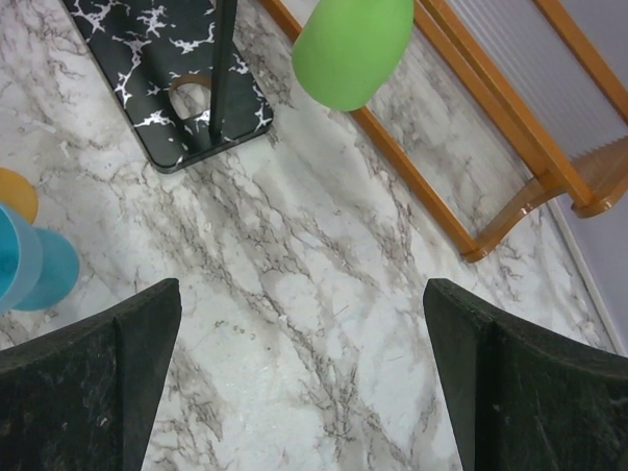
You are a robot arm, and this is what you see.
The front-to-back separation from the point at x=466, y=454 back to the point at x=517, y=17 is 323 millimetres.
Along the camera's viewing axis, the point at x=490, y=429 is 95 millimetres out.
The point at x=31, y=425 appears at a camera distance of 71 millimetres.
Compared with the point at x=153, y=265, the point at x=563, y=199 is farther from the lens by 156 millimetres.
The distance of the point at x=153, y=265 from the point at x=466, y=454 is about 358 millimetres.
